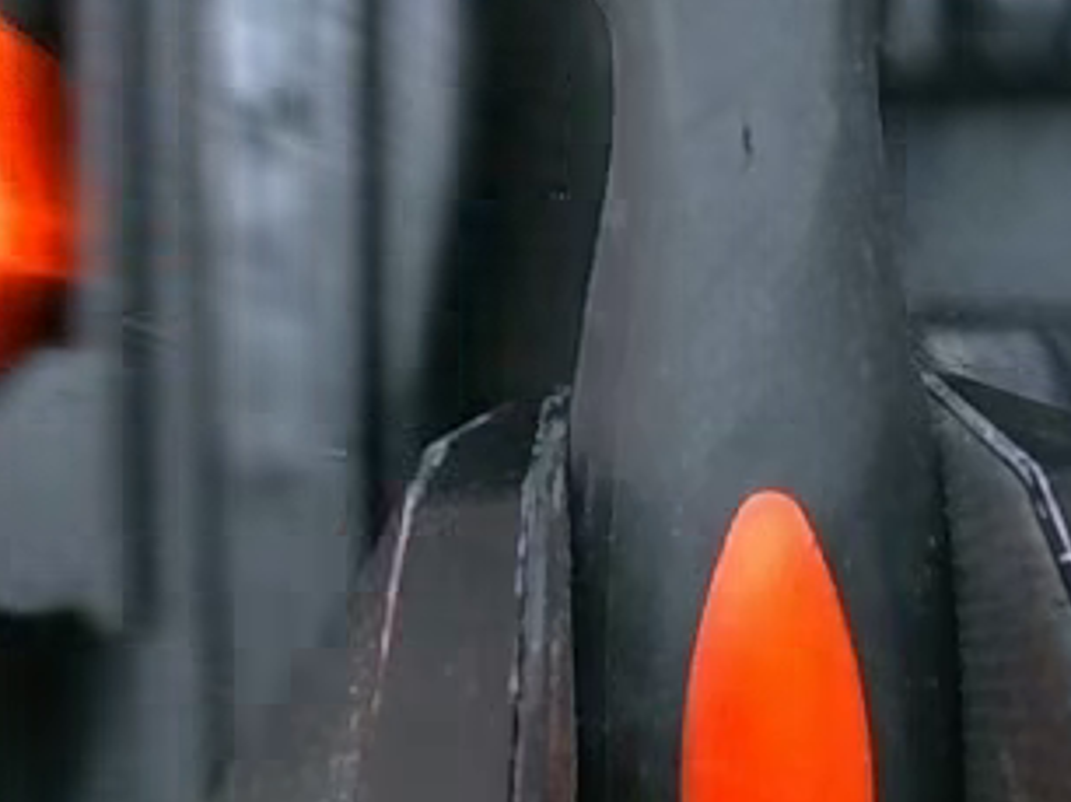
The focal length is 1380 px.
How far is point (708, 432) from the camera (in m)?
0.075
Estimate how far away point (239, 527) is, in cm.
10.2
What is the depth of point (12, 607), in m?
0.112
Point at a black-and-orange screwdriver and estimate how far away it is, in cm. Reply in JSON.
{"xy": [764, 639], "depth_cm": 7.2}
